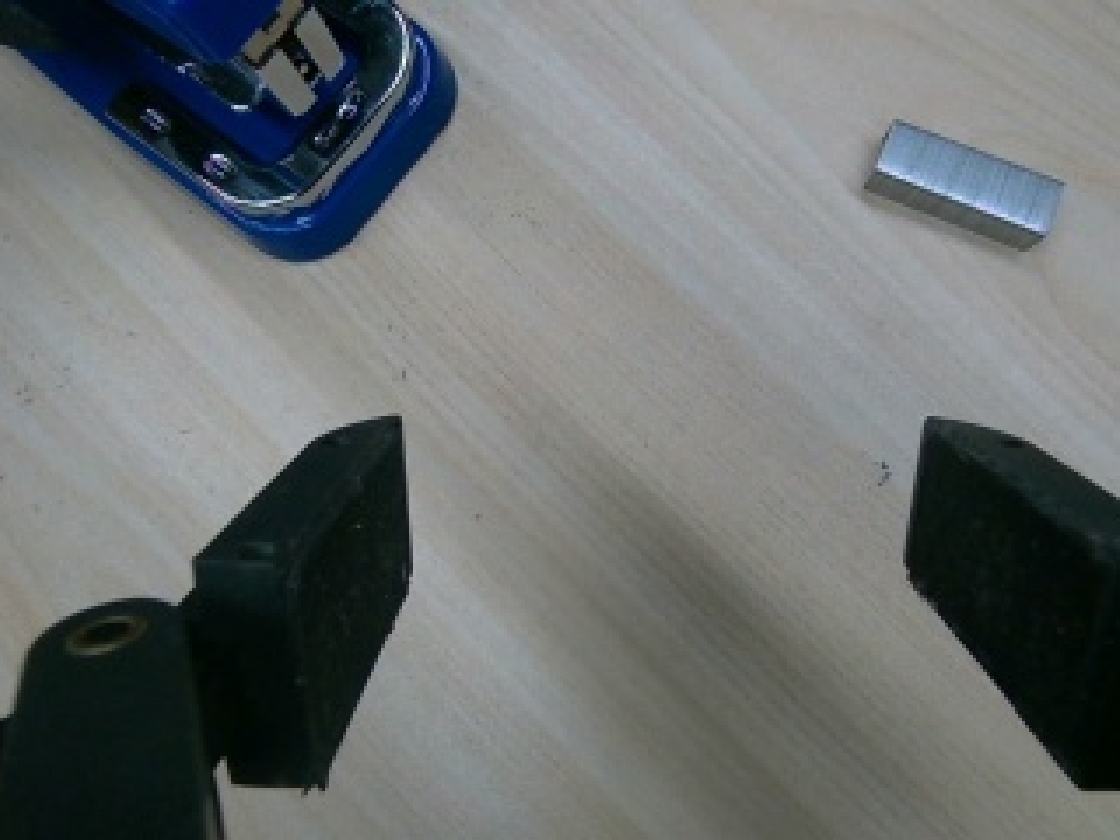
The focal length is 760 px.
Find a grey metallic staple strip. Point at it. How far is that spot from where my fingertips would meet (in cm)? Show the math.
Where the fingertips would meet: pixel (654, 463), depth: about 11.2 cm
Grey metallic staple strip: pixel (936, 176), depth: about 15.1 cm
Forward = object depth - fingertip depth = 15.1 - 11.2 = 3.9 cm
Right of the fingertips: about 5.9 cm
Down from the fingertips: about -5.5 cm
Total distance = sqrt(forward^2 + right^2 + down^2) = sqrt(3.9^2 + 5.9^2 + (-5.5)^2) = 9.0 cm
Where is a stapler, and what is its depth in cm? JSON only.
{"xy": [281, 96], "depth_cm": 13.8}
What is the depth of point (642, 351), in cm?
15.5
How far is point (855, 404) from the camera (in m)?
0.151
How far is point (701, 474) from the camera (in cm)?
15.0
